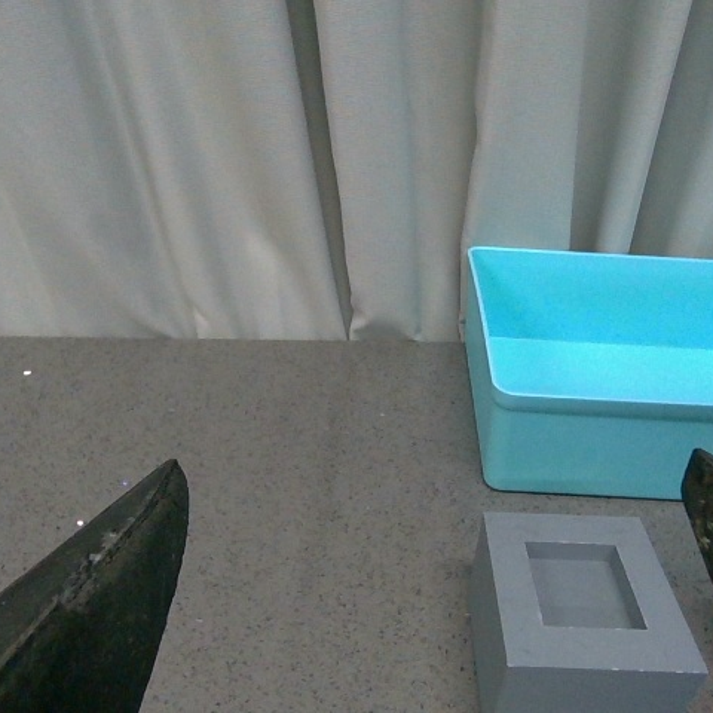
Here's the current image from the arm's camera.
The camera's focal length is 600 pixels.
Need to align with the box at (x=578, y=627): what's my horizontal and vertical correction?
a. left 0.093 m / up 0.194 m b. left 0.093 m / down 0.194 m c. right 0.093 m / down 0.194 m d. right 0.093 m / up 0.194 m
c.
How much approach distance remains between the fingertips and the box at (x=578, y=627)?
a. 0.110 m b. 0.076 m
a.
